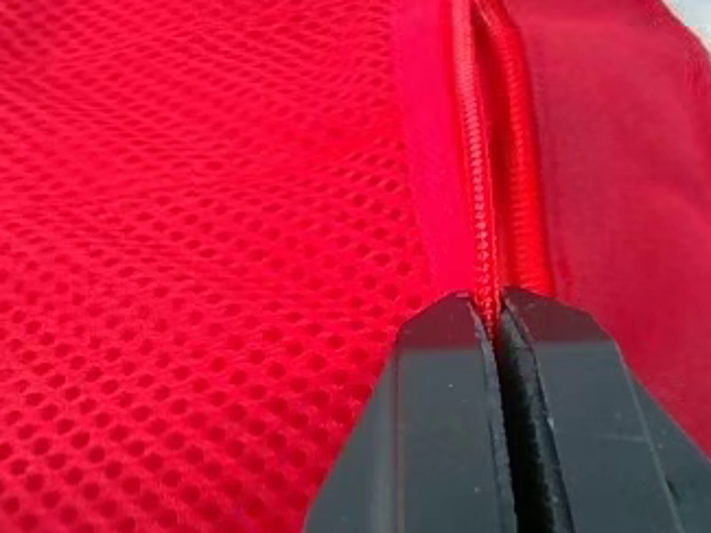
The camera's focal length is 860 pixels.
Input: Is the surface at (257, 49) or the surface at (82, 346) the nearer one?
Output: The surface at (82, 346) is nearer.
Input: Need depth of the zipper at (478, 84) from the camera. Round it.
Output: Roughly 13 cm.
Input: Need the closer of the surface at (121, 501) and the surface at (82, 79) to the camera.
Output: The surface at (121, 501) is the nearer one.
